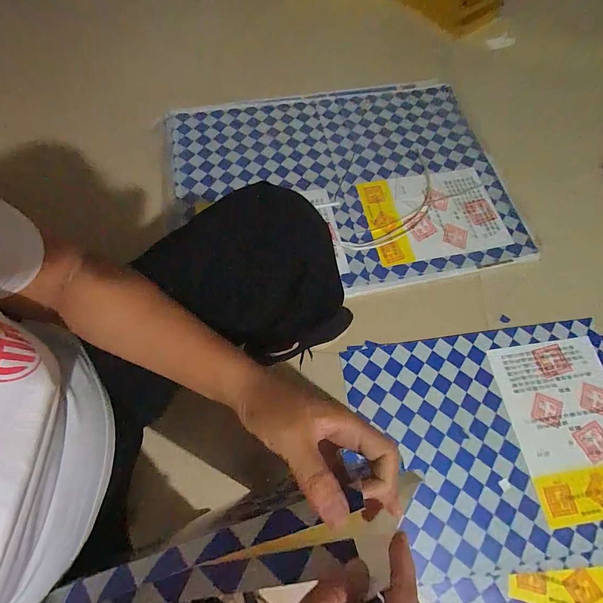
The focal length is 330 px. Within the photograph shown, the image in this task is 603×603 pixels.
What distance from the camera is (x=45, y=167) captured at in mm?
773

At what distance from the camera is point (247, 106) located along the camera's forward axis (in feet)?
3.31

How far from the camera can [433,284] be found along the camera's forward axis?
83.1 cm

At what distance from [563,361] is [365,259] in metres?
0.53

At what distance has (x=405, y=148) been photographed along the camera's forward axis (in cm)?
99.6

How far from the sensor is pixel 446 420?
0.73 metres

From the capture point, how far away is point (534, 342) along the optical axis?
0.81m

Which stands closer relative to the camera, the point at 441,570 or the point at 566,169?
the point at 441,570

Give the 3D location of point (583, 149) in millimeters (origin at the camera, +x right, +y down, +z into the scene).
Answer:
(854, -461, 993)

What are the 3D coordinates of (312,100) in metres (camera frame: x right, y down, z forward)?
(0.036, -0.653, 1.042)

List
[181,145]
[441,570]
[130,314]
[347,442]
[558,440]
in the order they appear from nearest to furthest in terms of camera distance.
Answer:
[347,442], [130,314], [441,570], [558,440], [181,145]

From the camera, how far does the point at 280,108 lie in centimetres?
102.3

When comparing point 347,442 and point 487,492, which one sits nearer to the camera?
point 347,442

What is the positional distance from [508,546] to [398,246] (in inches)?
26.45

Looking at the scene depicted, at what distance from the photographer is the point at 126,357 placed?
1.016ft

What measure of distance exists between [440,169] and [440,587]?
1.00 m

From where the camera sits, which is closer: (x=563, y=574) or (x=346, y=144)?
(x=563, y=574)

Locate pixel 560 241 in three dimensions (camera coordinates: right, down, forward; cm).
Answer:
(73.8, -17.5, 94.2)

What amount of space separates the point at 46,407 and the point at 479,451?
78.3 cm

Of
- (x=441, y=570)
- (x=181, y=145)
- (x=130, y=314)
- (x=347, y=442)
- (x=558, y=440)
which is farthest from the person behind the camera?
(x=181, y=145)

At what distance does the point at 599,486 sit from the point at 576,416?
0.14m

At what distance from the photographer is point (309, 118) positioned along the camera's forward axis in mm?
1017

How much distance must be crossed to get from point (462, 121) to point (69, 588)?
1353 mm
